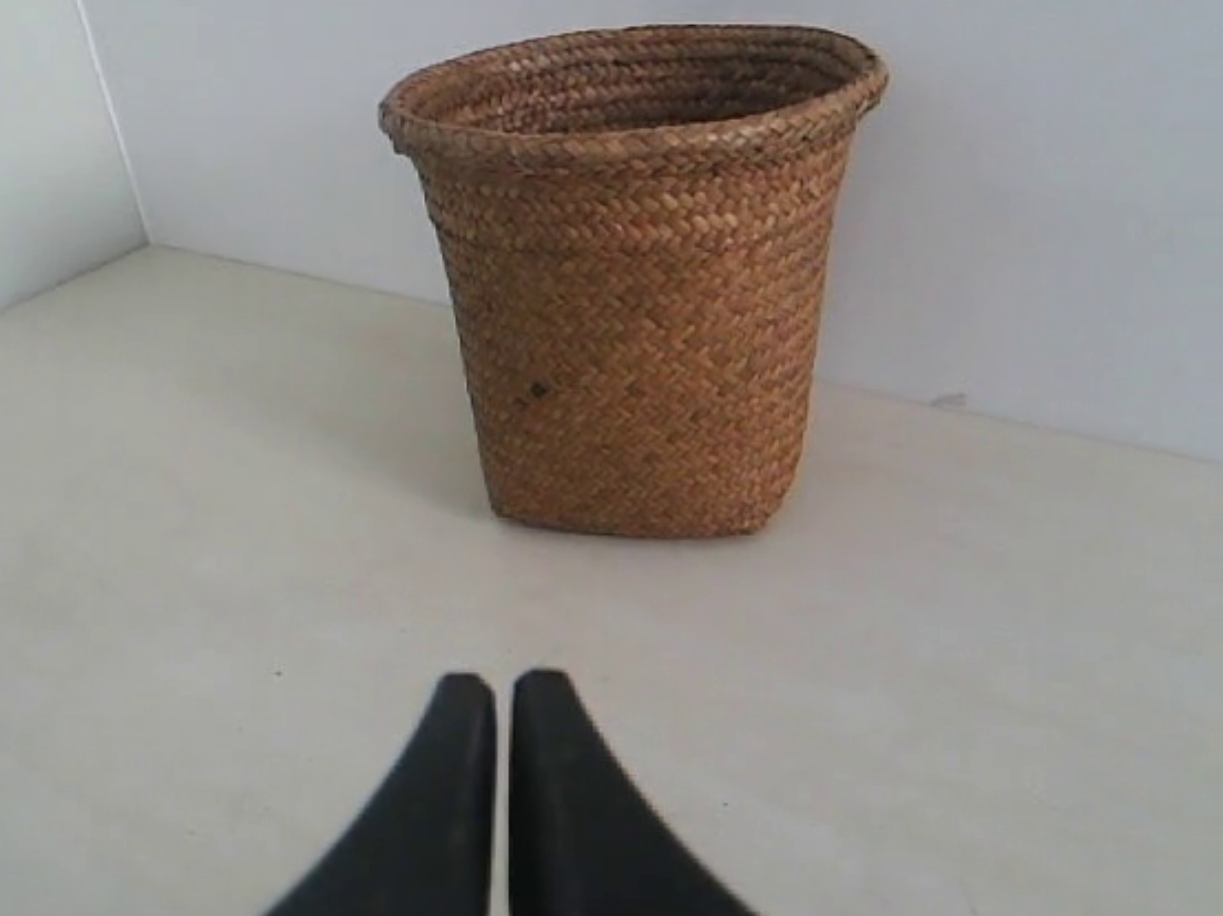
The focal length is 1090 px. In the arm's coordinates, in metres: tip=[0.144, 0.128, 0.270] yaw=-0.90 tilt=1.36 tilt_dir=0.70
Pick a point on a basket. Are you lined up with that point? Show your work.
Basket: pixel (631, 186)
Spot straight below the gripper: below the image
Offset right in the image ~ 0.048 m
Offset up in the image ~ 0.386 m
Image right, in the arm's axes = (cos(yaw), sin(yaw)) = (cos(-0.90), sin(-0.90)) = (0.622, -0.783)
Image up, in the arm's axes = (-sin(yaw), cos(yaw)) = (0.783, 0.622)
Move = offset right * image right + offset up * image up = 0.048 * (0.622, -0.783) + 0.386 * (0.783, 0.622) = (0.332, 0.203) m
Goal = tip + move = (0.144, 0.128) + (0.332, 0.203) = (0.476, 0.331) m
Length of the move = sqrt(0.332**2 + 0.203**2) = 0.389 m
Lined up (within 0.02 m)? 0.389 >= 0.02, so no
